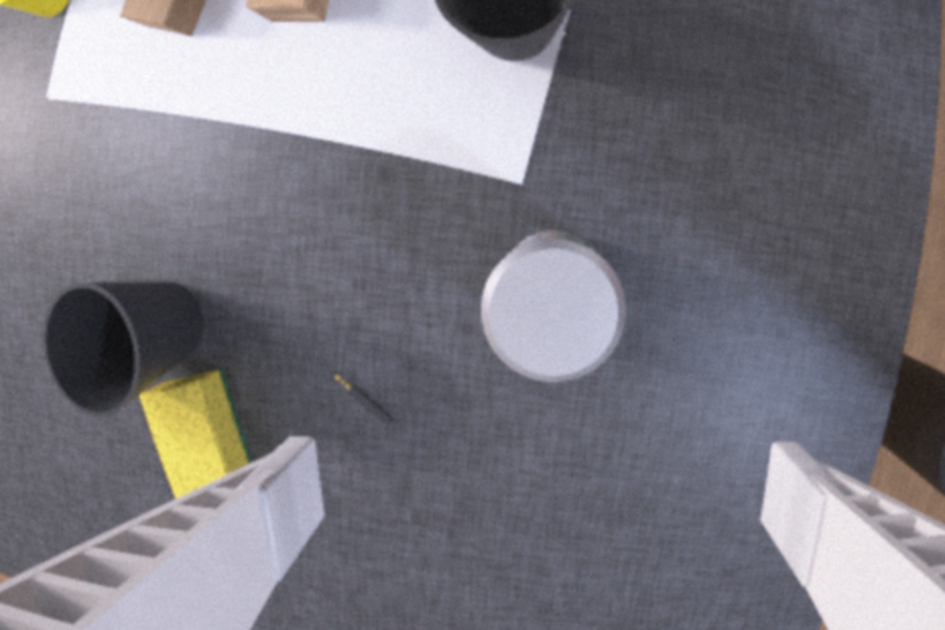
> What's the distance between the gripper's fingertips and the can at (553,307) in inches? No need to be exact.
approx. 6 inches
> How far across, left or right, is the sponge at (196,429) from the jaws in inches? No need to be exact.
10 inches to the left
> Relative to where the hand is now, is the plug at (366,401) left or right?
left
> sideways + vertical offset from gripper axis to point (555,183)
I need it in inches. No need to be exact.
0 inches to the right, 3 inches up
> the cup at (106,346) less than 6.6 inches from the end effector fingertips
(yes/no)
no
